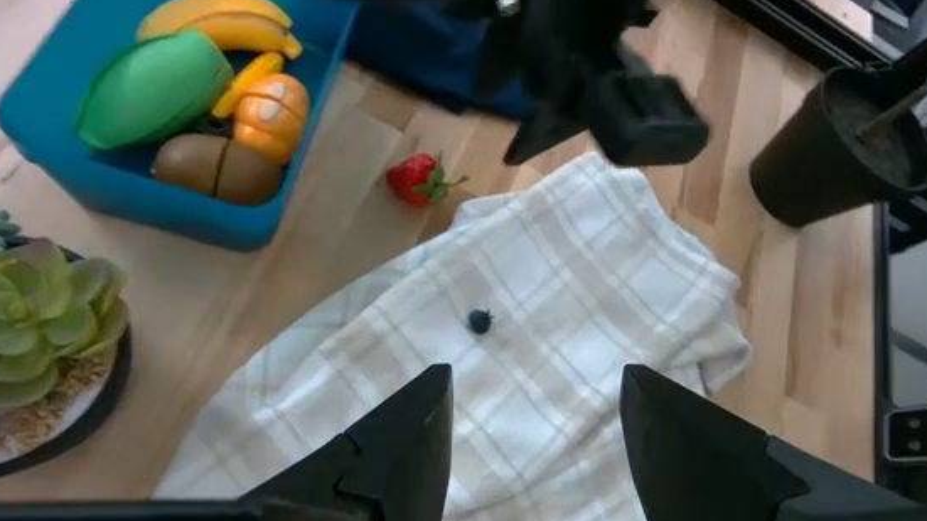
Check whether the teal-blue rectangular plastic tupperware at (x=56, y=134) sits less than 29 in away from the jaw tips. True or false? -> True
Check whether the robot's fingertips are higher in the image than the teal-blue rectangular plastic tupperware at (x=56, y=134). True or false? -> False
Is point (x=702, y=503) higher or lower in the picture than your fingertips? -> Lower
